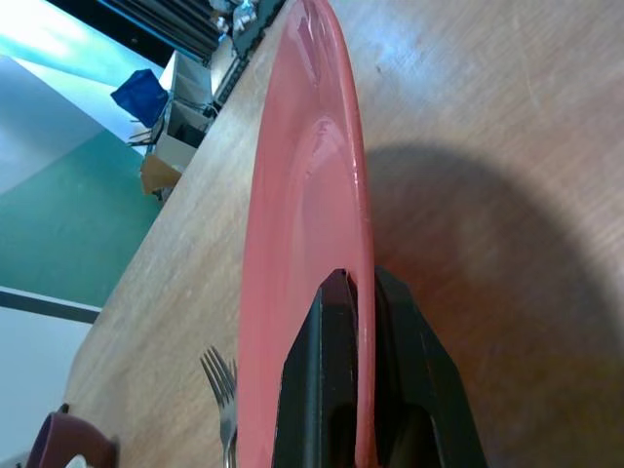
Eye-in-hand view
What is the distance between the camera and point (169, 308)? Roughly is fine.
41 centimeters from the camera.
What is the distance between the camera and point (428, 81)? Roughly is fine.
19 centimeters from the camera.
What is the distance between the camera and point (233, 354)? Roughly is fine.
26 centimeters from the camera.
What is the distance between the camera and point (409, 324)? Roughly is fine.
7 centimeters from the camera.
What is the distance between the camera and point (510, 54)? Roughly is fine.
15 centimeters from the camera.
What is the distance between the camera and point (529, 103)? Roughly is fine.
14 centimeters from the camera.
